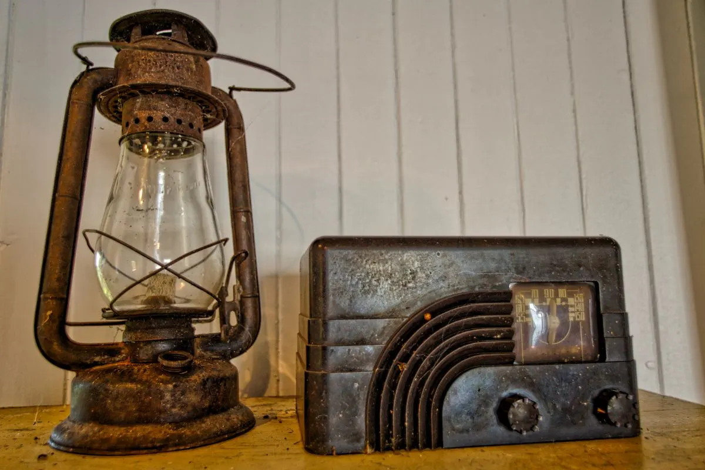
[INFO] width across the rusty lantern seen at (x=154, y=249): 17 centimeters
[INFO] the rusty lantern seen at (x=154, y=249) observed depth: 52 centimeters
[INFO] point-to-point distance the antique radio seen at (x=463, y=343)–the lantern top cap seen at (x=163, y=27): 36 centimeters
[INFO] the antique radio long side: 25 centimeters
[INFO] length estimate for the lantern top cap: 8 centimeters
